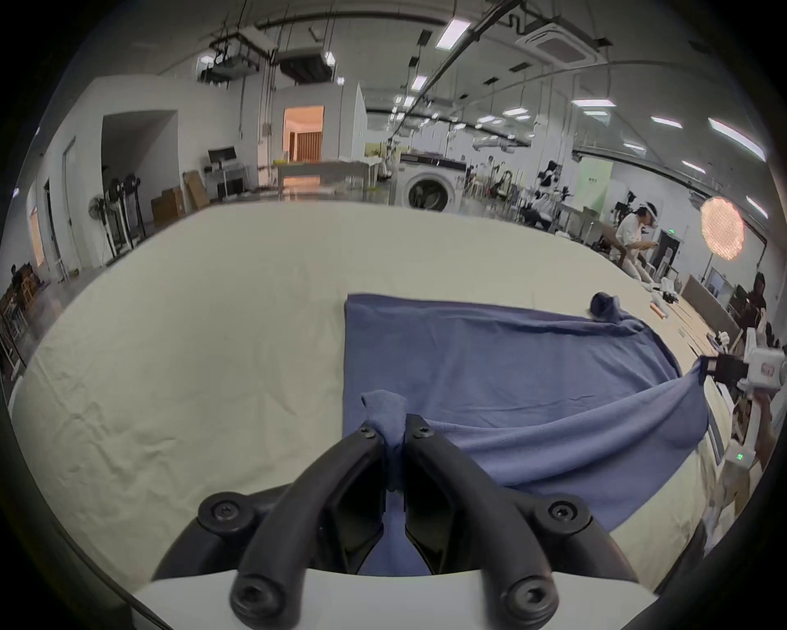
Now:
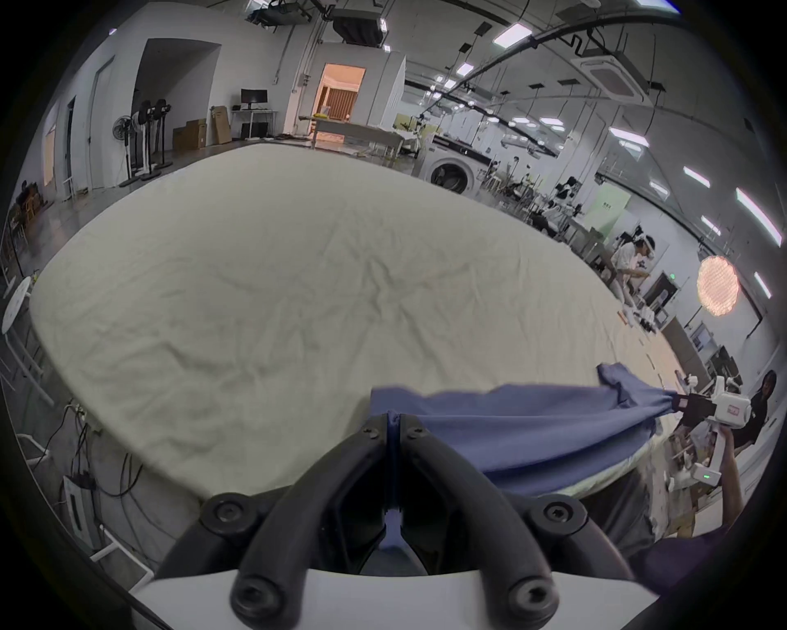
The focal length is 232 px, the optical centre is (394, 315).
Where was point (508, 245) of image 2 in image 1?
[514, 269]
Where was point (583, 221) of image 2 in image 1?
[573, 203]
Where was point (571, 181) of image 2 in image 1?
[551, 166]
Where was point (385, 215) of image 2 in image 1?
[322, 282]
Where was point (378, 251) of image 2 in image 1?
[294, 371]
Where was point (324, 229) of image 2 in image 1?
[220, 342]
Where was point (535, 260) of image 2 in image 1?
[553, 278]
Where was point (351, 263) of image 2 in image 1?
[242, 417]
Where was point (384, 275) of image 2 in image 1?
[296, 433]
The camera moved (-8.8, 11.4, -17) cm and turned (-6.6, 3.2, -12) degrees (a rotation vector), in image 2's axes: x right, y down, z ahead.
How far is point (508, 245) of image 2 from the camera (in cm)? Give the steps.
Match in image 1: (514, 269)
Lens distortion: too large to triangulate
Estimated depth ~ 64.4 cm
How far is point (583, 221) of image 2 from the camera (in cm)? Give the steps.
Match in image 1: (573, 203)
Lens distortion: too large to triangulate
Estimated depth ~ 411.2 cm
